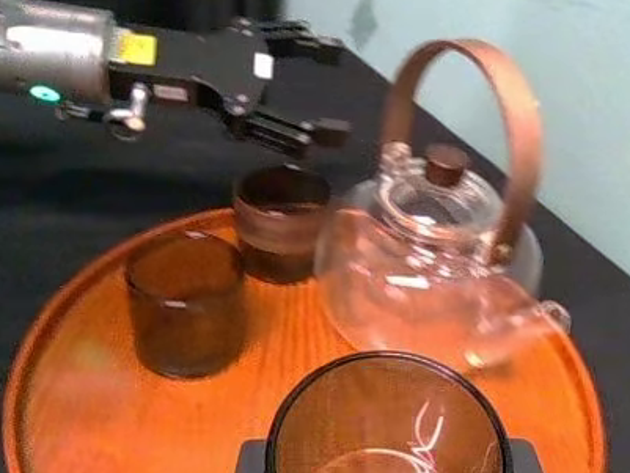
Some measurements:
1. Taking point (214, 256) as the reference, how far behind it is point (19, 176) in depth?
6.0 inches
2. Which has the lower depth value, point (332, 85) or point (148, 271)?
Point (148, 271)
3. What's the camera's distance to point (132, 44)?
16.0 inches
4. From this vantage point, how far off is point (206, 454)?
12.6 inches
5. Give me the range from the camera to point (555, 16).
20.7 inches
